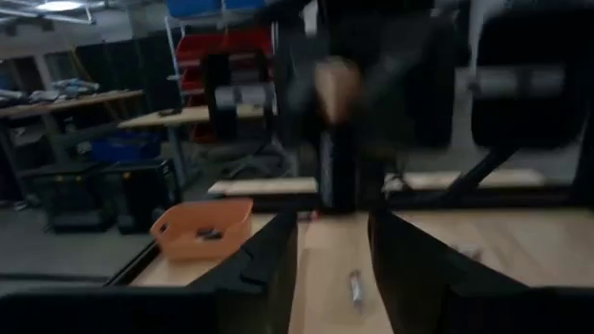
Query: Along the viewing direction, how far away is point (453, 214)? Give it in centimeters.
Result: around 54cm
Query: Camera-to-point (306, 230) range? Give it in centimeters.
Result: around 55cm
Query: Depth to point (83, 243), please. Give it in centimeters.
Result: around 230cm
Query: Quick one: point (104, 63) or point (80, 239), which is farther out from the camera?
Result: point (104, 63)
Query: 6.2cm: is point (316, 51) farther than that from the camera?
Result: yep
Query: In this picture, how far from the camera is point (61, 10)? Give it in centimeters.
Result: around 420cm
